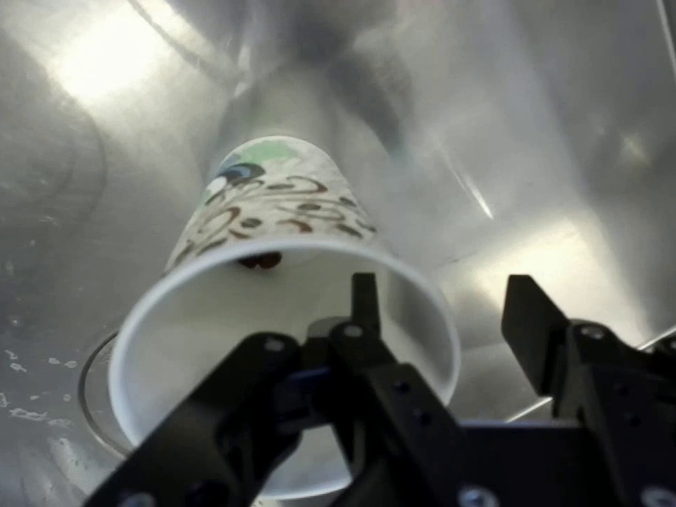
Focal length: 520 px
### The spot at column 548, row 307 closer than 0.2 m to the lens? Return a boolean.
true

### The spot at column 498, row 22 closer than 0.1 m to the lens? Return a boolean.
false

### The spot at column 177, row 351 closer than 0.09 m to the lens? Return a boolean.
false

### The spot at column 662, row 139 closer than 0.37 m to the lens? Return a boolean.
true

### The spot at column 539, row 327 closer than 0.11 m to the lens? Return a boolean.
false

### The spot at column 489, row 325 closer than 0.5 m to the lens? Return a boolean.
true

